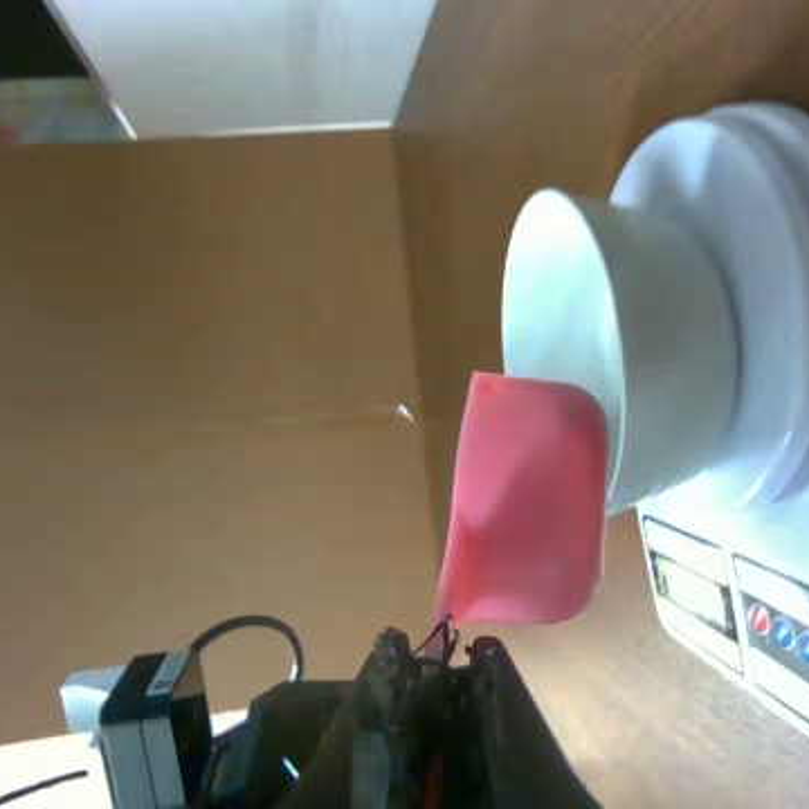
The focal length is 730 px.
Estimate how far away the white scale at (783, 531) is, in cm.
25.4
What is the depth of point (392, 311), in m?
1.049
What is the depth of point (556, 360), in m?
0.317
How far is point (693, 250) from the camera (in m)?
0.234
